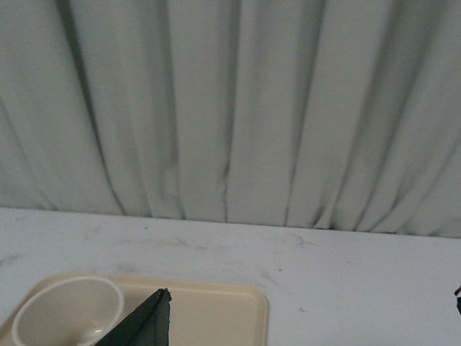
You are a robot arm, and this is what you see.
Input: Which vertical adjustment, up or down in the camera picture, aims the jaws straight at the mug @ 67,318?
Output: down
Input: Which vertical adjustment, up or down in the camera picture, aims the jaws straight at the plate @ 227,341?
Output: down
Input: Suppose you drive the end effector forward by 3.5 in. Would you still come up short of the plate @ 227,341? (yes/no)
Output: yes
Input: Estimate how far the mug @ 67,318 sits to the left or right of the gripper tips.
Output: left 9.2 in
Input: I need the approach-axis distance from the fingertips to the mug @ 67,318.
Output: approx. 7.9 in
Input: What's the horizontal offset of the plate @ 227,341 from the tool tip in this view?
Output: left 2.4 in
